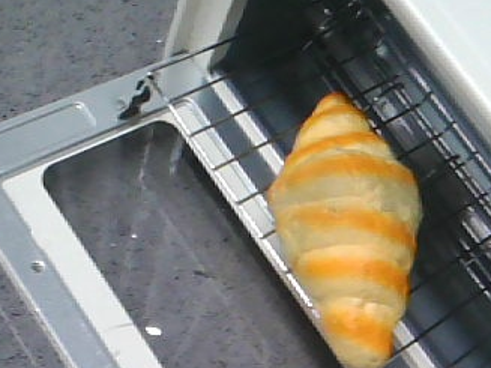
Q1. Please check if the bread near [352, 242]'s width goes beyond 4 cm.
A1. Yes.

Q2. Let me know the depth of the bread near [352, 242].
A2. 35.6 cm.

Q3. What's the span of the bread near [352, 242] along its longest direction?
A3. 11.9 cm.

